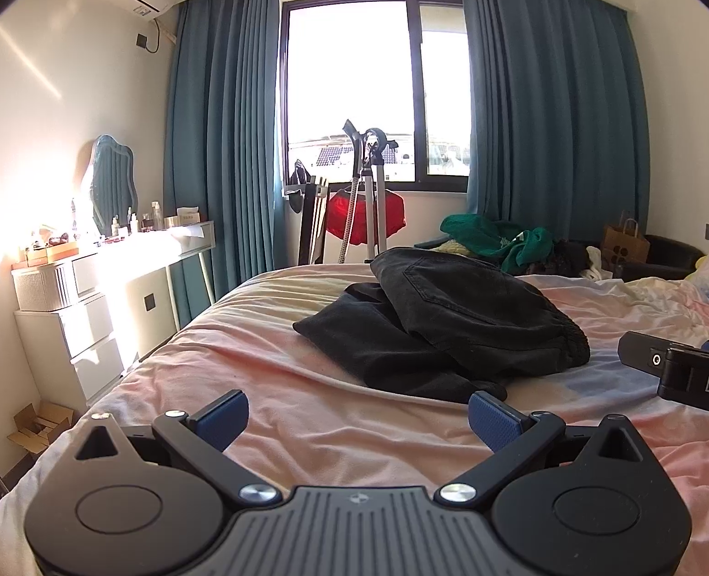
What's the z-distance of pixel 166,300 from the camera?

1.96m

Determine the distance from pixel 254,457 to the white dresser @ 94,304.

1.09m

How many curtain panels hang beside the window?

Two

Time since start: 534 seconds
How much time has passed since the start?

534 seconds

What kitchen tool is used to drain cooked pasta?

A colander

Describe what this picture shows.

A gripper reaches over a bed with dark clothing lying on it, in a sunlit bedroom with a white vanity and a window framed by blue curtains.

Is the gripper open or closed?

The gripper is open.

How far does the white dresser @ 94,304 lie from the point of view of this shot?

0.97m

